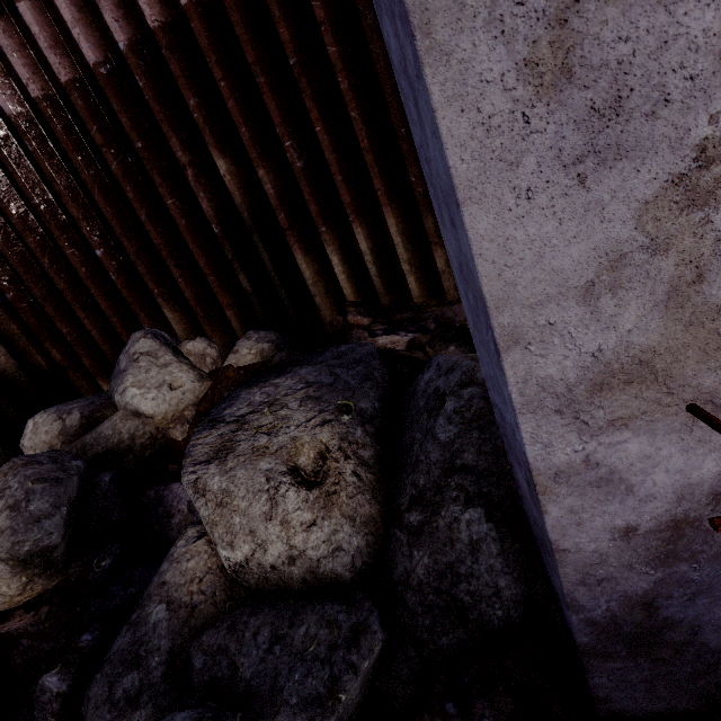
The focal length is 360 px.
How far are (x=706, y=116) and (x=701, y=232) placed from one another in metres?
0.26

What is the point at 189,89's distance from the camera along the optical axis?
15.9ft

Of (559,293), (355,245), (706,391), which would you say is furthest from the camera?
(355,245)

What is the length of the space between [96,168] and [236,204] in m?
2.18

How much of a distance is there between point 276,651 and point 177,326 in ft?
17.6

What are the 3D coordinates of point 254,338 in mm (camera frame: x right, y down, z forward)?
(-1500, -309, 5078)

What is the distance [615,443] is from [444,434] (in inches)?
56.3

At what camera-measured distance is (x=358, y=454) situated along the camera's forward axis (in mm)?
2891

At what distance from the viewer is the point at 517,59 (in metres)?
0.81

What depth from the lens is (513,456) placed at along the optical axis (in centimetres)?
167

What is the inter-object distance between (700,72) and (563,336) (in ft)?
2.11

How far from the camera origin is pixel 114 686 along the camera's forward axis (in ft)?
7.20

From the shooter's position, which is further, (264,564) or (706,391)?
(264,564)

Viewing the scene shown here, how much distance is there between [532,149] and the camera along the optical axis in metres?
0.88

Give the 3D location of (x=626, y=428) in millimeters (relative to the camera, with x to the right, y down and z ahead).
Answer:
(860, 220, 1164)

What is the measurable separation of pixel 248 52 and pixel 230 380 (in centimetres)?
421

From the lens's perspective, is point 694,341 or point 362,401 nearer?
point 694,341

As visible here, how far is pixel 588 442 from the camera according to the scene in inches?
47.0

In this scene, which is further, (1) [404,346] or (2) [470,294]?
(1) [404,346]

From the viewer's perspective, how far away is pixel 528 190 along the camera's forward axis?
92 cm

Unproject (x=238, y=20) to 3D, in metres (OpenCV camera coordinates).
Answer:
(-1.53, -4.24, 4.50)

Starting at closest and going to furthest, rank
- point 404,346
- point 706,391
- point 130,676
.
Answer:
point 706,391 < point 130,676 < point 404,346

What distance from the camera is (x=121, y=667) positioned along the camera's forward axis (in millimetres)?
2254
